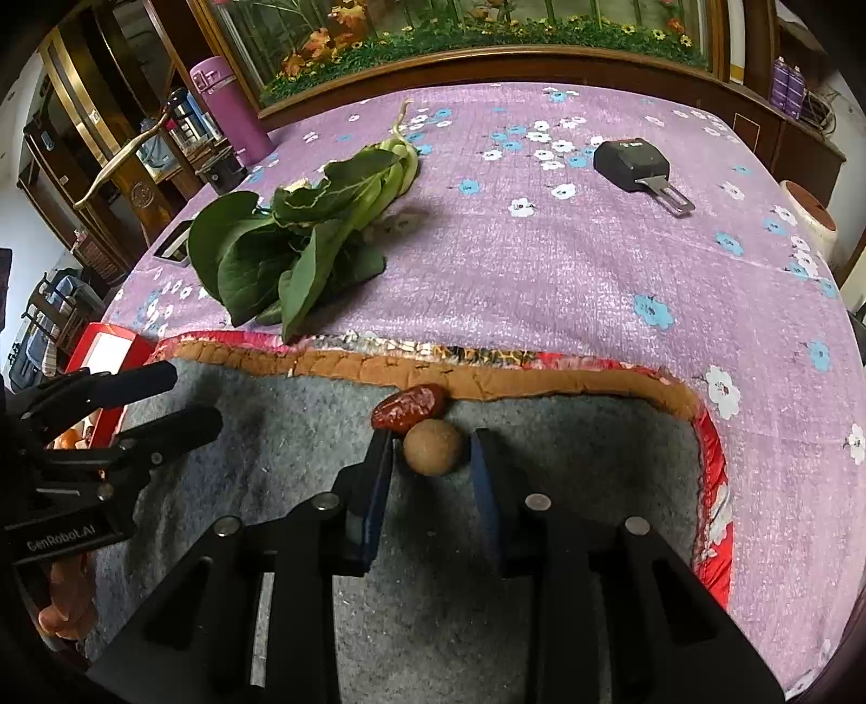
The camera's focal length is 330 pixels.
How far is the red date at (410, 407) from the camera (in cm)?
12.7
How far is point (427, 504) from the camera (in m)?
0.118
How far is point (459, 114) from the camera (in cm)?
31.6
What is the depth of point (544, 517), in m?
0.069
